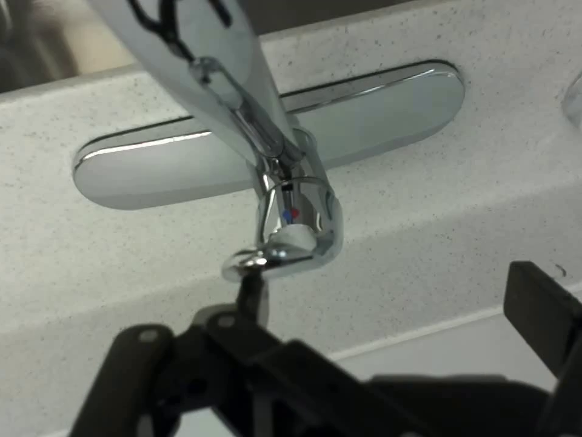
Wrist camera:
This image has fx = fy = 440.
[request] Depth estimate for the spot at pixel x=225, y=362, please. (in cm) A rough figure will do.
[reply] 11 centimetres
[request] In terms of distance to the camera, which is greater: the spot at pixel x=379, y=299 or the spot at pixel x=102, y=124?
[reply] the spot at pixel x=379, y=299
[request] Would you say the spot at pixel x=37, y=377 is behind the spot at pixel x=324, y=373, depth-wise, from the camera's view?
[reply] yes
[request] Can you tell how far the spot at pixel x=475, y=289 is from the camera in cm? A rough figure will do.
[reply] 36 centimetres
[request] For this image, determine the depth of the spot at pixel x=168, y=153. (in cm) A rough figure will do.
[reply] 27 centimetres
